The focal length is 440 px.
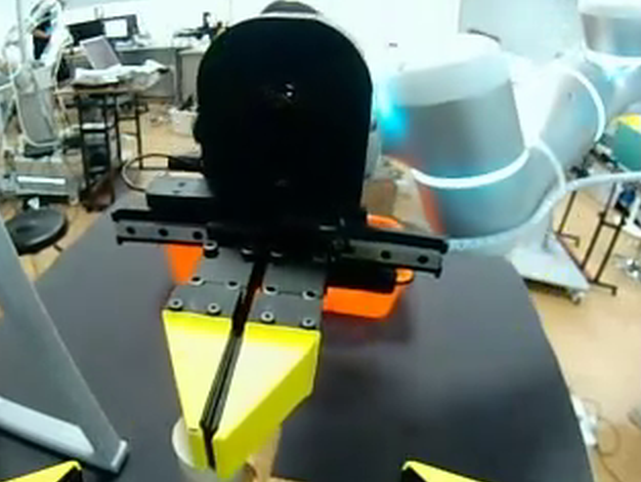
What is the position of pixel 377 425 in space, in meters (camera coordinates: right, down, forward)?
(0.058, 0.167, 0.376)

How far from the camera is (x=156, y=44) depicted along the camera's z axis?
481.8 cm

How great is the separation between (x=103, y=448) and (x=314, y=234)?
10.06 inches

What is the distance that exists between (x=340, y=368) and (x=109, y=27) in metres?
5.729

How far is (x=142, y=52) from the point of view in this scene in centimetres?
473.3

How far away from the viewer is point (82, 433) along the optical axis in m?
0.296

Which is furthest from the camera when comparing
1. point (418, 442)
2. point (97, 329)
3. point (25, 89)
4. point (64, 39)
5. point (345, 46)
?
point (64, 39)

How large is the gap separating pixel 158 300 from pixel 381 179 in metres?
2.004

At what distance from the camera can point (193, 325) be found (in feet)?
0.407

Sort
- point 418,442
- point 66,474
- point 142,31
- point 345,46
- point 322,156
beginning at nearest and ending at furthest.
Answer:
1. point 66,474
2. point 345,46
3. point 322,156
4. point 418,442
5. point 142,31

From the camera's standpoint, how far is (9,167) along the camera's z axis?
8.093 ft

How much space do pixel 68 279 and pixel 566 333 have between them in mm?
2089

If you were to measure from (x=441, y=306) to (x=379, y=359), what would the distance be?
147 mm

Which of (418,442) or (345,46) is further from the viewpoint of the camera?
(418,442)

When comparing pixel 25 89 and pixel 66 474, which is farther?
pixel 25 89

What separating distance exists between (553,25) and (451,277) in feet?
17.964

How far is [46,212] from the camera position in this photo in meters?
1.485

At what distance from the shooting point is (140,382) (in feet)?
1.231

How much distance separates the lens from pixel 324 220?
0.167 metres

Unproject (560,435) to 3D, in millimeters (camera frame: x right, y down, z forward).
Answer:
(270, 192, 387)

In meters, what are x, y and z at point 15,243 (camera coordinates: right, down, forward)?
(-1.065, -0.030, 1.269)

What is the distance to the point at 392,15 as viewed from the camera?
458.0 centimetres

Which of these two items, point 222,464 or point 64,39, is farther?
point 64,39
